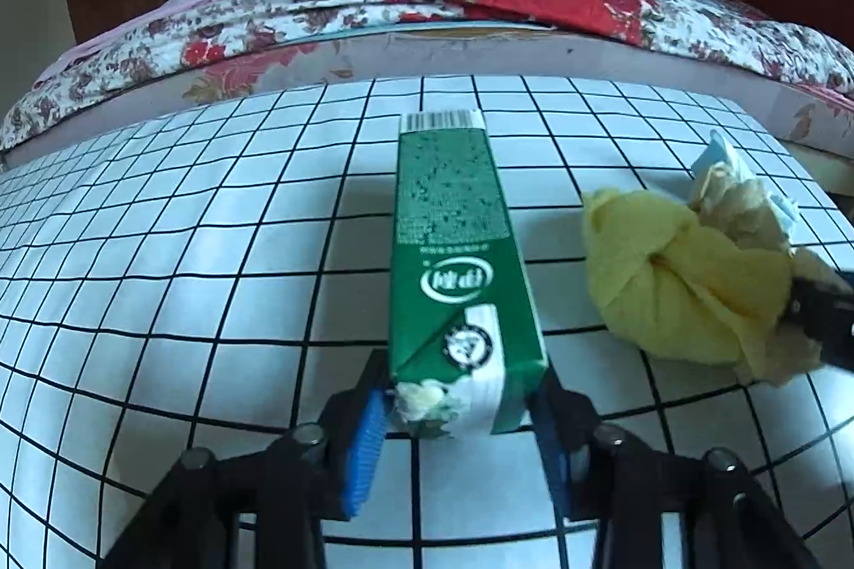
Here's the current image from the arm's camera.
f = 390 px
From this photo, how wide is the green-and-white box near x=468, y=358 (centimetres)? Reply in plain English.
Approximately 3.6 cm.
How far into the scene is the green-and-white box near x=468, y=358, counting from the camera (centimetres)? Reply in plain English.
The green-and-white box near x=468, y=358 sits about 9.0 cm away.
